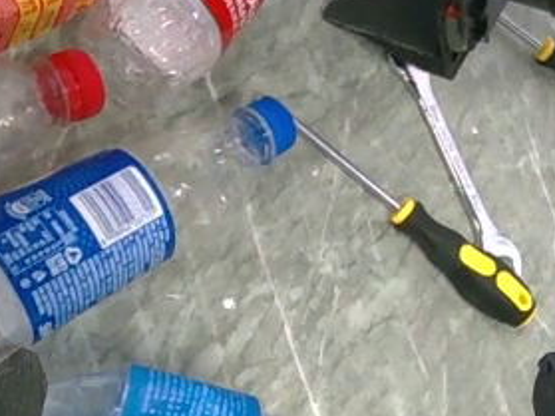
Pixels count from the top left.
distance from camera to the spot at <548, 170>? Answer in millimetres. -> It's about 586 millimetres away.
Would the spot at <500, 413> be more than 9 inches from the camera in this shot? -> yes
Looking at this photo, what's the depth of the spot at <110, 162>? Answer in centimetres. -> Around 37.3 centimetres.
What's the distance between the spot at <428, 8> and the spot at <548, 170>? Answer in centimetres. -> Somewhere around 15.3 centimetres.
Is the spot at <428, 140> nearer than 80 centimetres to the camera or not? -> yes
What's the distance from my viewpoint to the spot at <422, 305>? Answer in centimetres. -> Roughly 49.4 centimetres.
